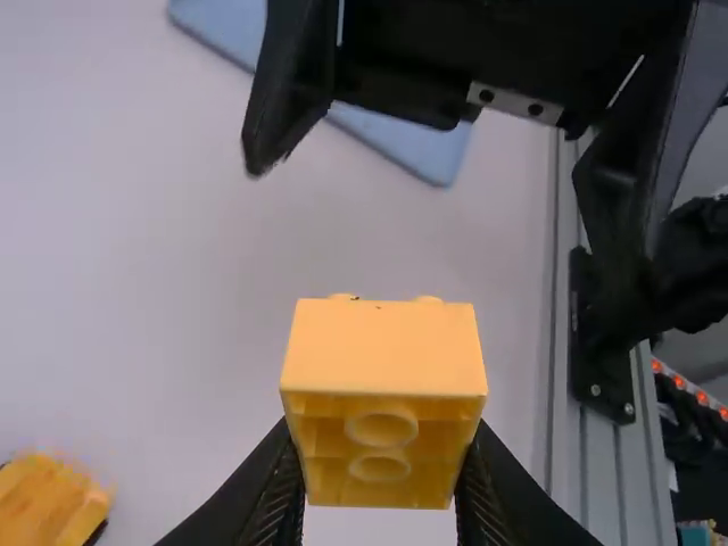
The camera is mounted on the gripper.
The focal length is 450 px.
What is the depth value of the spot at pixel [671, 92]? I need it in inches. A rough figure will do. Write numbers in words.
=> four inches
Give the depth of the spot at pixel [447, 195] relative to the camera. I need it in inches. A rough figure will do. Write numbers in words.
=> twenty-one inches
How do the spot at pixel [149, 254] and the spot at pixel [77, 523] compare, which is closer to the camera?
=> the spot at pixel [77, 523]
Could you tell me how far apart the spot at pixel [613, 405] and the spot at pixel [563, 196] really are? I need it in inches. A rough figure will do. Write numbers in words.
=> twelve inches
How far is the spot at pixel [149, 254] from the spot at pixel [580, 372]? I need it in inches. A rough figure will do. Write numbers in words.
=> sixteen inches
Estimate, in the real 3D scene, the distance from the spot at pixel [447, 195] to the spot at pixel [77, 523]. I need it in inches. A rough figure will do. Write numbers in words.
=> eighteen inches
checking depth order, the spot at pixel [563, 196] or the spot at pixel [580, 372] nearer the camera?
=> the spot at pixel [580, 372]
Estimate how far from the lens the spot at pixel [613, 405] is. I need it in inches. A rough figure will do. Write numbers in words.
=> seventeen inches
